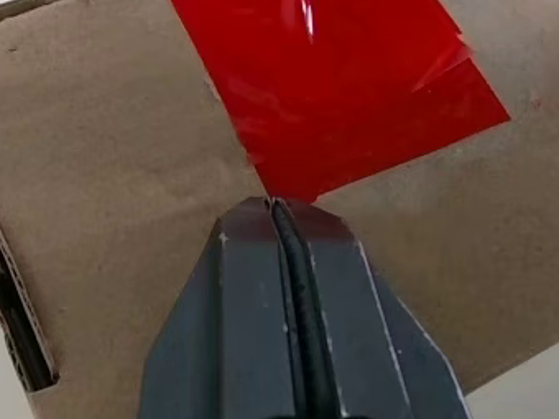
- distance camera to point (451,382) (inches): 2.6
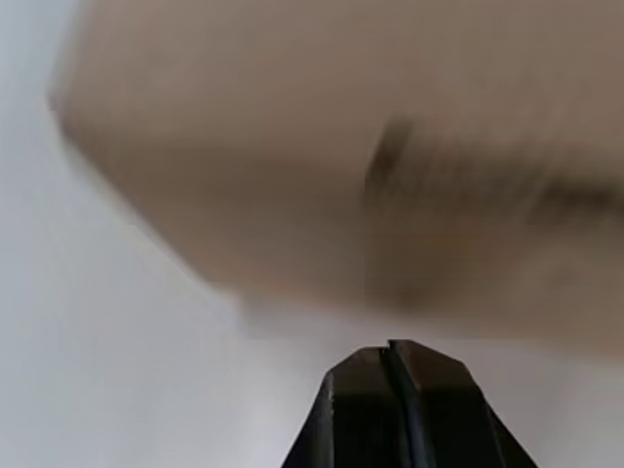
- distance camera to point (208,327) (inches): 4.3
